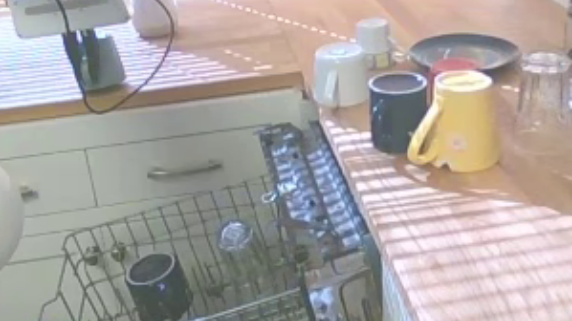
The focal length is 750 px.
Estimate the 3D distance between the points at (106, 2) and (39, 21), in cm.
12.2
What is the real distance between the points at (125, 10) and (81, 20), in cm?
7.7
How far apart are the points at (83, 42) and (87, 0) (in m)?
0.077
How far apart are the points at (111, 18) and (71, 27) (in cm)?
7.2
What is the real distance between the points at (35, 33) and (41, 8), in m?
0.045
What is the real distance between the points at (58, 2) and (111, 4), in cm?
9.0
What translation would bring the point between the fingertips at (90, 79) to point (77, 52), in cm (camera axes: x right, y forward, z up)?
-1.3, -3.0, 4.5
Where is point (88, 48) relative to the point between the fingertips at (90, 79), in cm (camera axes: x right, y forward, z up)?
0.7, -3.3, 5.2
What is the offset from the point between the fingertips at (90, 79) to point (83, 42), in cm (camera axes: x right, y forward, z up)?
-0.1, -3.7, 6.1
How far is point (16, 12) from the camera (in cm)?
126.2
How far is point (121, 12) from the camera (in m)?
1.259
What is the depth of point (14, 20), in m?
1.267
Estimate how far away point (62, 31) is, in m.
1.275
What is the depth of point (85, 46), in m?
1.292
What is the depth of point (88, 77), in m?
1.322
